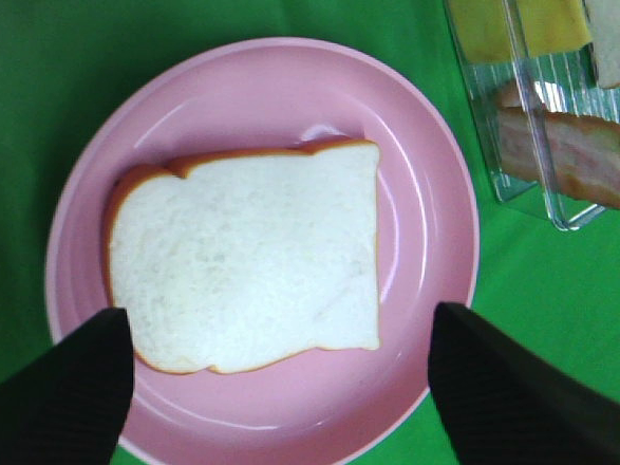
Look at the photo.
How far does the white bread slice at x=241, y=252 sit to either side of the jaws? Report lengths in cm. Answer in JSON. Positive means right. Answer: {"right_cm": -1.6}
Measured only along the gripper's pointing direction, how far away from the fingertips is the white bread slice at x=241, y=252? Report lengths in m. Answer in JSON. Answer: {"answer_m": 0.107}
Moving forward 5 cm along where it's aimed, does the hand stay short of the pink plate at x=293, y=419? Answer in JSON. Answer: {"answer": true}
